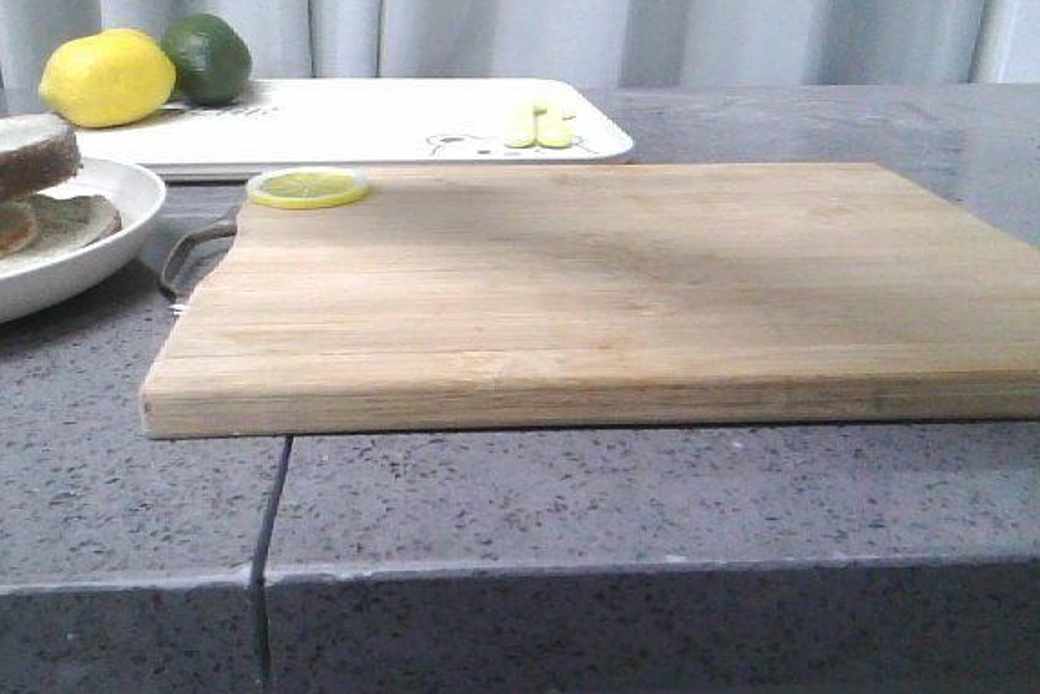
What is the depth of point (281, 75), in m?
0.775
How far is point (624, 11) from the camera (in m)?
0.799
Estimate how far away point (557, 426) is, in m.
0.259
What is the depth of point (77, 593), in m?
0.203
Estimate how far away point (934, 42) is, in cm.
80.2
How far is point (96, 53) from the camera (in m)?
0.589
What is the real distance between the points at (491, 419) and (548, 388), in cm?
1.9
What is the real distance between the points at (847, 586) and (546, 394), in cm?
9.1
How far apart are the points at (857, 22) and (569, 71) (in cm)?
30.7
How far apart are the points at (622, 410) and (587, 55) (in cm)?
61.9
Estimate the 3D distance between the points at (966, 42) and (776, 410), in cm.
72.7
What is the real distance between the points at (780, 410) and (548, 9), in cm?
63.6
